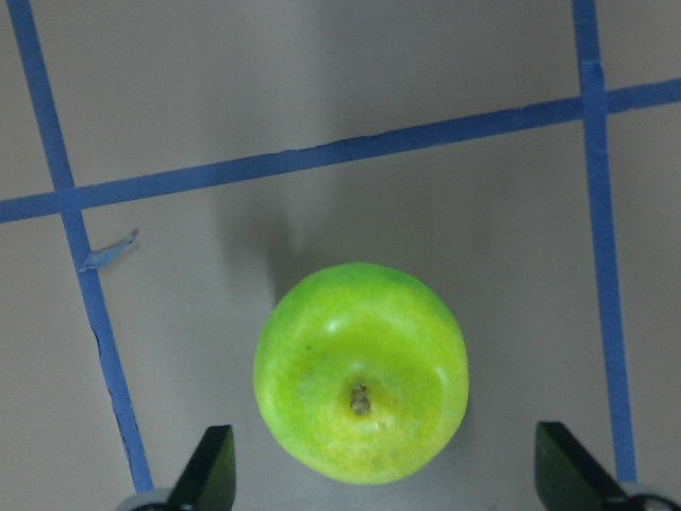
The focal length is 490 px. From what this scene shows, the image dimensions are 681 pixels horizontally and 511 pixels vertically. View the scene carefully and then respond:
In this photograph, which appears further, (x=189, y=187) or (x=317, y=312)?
(x=189, y=187)

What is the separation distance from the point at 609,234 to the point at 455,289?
7.2 cm

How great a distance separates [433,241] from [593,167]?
7.6 centimetres

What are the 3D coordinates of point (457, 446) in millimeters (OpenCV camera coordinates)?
(55, 92, 240)

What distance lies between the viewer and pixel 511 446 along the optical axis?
0.239 meters

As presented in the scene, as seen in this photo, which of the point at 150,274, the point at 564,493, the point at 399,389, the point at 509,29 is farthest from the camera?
the point at 150,274

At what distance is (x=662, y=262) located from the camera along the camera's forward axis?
22.2 centimetres

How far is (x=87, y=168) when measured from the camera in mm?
219

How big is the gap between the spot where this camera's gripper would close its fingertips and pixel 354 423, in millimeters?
13

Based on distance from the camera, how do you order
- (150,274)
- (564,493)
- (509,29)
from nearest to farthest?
1. (564,493)
2. (509,29)
3. (150,274)

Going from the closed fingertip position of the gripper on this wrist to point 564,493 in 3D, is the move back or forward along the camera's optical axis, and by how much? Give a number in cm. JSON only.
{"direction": "back", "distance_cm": 3.5}

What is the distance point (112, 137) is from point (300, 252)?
0.316 ft

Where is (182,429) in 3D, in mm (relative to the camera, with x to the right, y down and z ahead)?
(-78, 84, 240)

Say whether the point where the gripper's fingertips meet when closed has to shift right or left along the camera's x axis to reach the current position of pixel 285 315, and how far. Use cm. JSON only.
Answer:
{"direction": "left", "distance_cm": 3.3}

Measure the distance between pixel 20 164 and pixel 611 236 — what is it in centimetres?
26.5

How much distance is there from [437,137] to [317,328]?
0.102m

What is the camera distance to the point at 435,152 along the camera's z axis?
215 millimetres

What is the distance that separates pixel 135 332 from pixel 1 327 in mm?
64

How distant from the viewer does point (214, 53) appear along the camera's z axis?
0.210 meters

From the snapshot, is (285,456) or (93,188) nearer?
(93,188)

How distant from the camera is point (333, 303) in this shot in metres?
0.168

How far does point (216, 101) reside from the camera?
213 millimetres

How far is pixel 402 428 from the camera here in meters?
0.170

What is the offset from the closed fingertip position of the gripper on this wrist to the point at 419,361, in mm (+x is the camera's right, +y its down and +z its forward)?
(14, -22, 7)

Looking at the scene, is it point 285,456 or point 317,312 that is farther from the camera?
point 285,456

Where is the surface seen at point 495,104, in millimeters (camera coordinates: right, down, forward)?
(65, -65, 211)

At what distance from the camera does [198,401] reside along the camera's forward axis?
23.7 centimetres
